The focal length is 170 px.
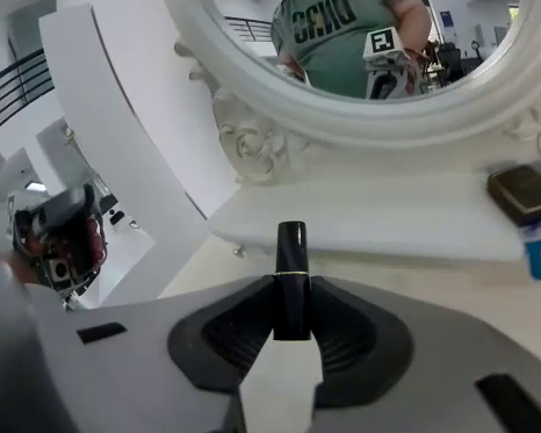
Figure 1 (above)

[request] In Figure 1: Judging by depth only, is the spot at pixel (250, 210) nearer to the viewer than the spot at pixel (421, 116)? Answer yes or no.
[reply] No.
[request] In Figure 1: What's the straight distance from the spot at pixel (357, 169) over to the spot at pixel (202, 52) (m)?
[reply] 0.296 meters.
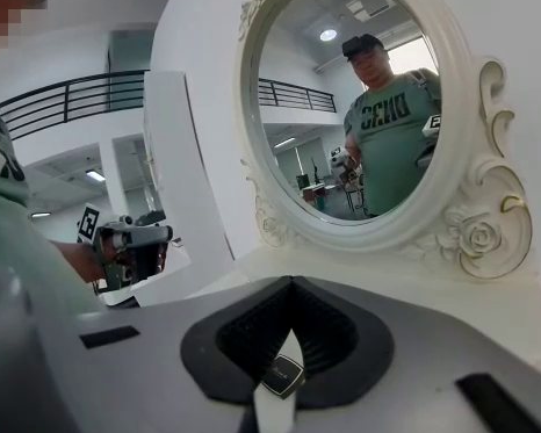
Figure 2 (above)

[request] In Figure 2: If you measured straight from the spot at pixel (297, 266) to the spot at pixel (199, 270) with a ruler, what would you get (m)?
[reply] 0.759 meters.
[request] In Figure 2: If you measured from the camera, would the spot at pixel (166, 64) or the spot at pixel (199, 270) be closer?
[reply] The spot at pixel (199, 270).
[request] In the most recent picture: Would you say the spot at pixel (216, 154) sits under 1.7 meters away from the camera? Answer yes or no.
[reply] Yes.
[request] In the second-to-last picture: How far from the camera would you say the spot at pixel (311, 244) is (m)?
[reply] 0.197 meters.
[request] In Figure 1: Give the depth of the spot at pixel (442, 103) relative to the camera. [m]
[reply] 0.101 meters.
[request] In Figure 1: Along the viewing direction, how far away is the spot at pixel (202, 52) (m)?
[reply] 0.194 meters.
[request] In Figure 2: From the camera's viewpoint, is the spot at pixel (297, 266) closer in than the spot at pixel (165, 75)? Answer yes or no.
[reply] Yes.
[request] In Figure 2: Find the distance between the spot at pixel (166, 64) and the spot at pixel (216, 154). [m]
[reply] 1.488 meters.
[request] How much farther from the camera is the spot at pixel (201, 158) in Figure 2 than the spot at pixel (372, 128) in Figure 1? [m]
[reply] 0.830 meters.
